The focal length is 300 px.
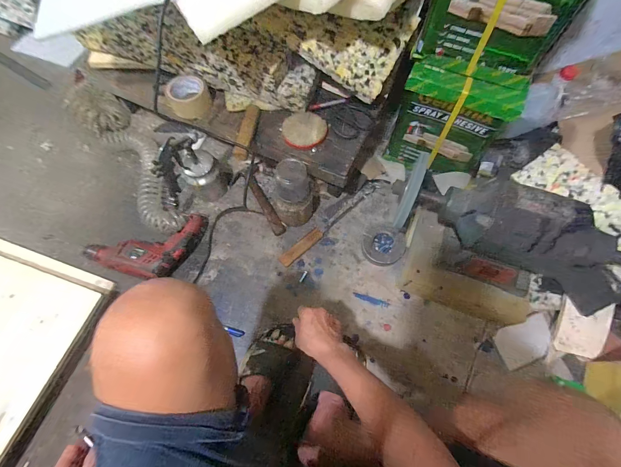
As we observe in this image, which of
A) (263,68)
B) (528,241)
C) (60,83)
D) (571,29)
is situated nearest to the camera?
(528,241)

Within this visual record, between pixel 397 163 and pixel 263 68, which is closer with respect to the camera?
pixel 263 68

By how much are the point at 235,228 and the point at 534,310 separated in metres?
0.779

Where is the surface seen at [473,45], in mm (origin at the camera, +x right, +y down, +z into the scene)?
(324, -373, 587)

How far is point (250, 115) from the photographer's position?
71.1 cm

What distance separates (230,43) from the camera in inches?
26.14

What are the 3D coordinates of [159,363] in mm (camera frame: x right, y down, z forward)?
(-121, 104, 237)

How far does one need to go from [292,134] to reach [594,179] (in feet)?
2.203

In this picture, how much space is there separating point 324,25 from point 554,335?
861 millimetres

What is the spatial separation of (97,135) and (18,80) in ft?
2.012

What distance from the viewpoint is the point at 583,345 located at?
66.5 cm

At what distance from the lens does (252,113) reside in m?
0.713

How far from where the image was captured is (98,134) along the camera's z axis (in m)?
0.914

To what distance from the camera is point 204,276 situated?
77.6 cm

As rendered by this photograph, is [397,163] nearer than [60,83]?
Yes

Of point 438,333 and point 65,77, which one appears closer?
point 438,333

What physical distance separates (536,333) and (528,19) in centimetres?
63.4

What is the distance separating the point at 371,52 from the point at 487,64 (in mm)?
242

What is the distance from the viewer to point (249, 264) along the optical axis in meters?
0.789

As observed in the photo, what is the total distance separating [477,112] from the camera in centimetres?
64.8

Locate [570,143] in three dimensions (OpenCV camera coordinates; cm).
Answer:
(63.1, -21.9, 71.9)

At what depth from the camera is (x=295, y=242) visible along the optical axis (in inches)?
31.64

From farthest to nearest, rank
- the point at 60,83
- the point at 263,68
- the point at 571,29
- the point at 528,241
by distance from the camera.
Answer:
the point at 60,83, the point at 571,29, the point at 263,68, the point at 528,241
